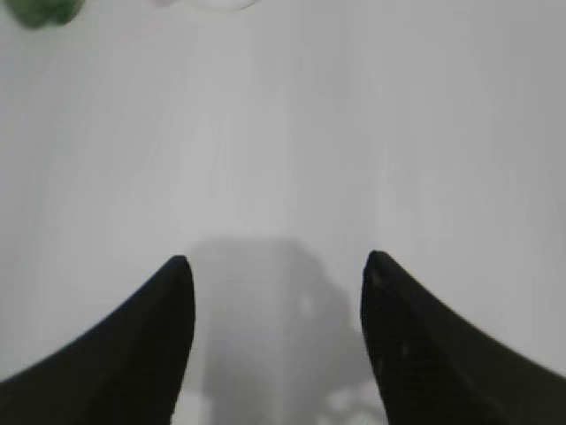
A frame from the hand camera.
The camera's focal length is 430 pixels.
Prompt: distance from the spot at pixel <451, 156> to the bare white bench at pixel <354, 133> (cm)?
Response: 6.8 cm

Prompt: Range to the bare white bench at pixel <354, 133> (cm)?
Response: 30.7 cm

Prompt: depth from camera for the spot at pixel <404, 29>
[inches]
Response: 13.7 in

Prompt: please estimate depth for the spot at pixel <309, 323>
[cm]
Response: 25.1 cm

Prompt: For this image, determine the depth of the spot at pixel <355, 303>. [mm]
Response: 256 mm

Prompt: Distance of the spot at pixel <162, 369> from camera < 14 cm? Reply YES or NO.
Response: YES

